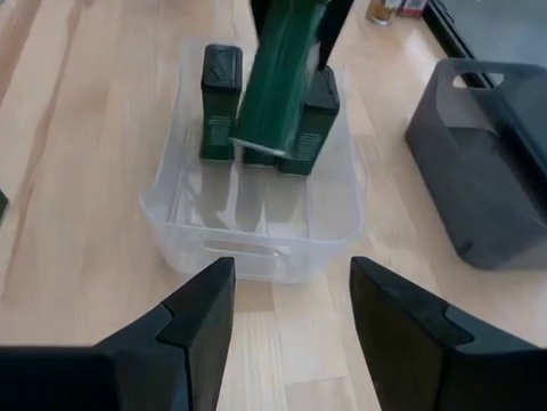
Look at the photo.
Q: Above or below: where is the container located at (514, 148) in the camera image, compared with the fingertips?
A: The container located at (514, 148) appears above the fingertips in the camera image.
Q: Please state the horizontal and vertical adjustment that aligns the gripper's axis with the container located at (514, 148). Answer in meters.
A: Shift 0.277 meters right and 0.028 meters down.
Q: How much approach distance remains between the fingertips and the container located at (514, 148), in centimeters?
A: Still 31.0 centimeters.
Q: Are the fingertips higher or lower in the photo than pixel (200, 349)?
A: The fingertips are higher in the photo.
